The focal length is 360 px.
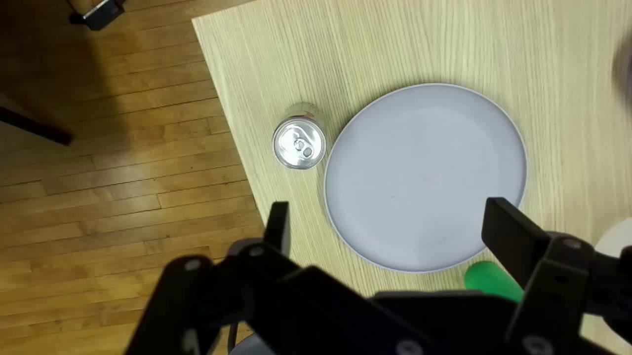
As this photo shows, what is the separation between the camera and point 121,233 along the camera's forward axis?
138.5 centimetres

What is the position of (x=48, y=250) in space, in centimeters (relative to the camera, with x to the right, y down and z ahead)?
(-105.7, 28.5, 141.5)

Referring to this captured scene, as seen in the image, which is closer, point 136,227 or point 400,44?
point 400,44

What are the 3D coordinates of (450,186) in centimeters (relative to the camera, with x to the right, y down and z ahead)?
(17.4, 1.1, 47.9)

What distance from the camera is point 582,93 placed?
442 mm

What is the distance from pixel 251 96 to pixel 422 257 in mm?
319

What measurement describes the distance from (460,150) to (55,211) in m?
1.484

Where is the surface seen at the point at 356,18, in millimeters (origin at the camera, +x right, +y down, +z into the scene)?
(43, -181, 412)

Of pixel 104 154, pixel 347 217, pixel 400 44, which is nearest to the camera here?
pixel 400 44

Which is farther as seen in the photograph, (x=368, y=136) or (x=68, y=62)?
(x=68, y=62)

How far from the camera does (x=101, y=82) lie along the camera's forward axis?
120.1cm

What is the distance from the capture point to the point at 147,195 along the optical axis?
1332mm

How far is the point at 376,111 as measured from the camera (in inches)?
17.45

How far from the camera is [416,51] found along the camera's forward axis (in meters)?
0.423

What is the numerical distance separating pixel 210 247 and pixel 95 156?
52.3cm

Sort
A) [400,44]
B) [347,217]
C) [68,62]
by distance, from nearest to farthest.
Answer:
[400,44]
[347,217]
[68,62]

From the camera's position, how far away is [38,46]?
1.168m

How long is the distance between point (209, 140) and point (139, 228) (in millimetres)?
454

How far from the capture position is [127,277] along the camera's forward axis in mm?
1446

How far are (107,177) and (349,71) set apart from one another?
1.199 m

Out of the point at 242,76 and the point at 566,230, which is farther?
the point at 566,230

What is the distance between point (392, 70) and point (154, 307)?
396mm

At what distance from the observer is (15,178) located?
1326mm
